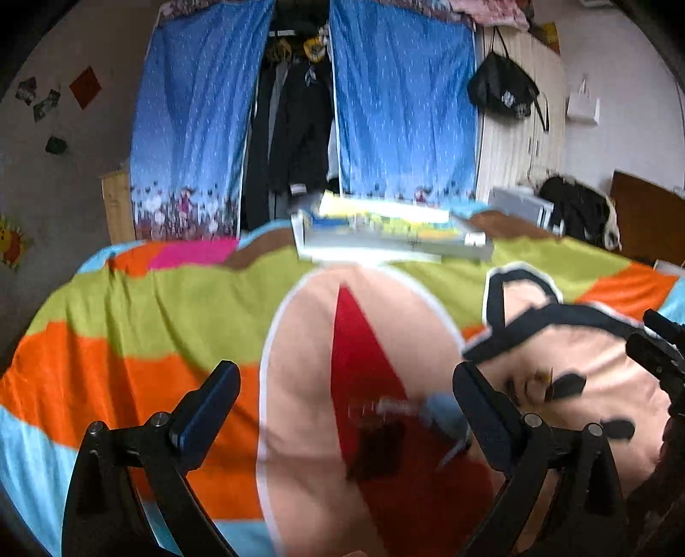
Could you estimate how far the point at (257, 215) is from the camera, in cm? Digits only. 108.1
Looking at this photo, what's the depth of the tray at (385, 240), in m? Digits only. 0.414
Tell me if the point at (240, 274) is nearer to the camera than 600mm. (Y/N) Y
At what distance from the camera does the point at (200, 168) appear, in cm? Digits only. 90.8
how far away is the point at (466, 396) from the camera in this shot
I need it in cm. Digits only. 9.4
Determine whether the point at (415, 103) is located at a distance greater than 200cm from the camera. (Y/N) N
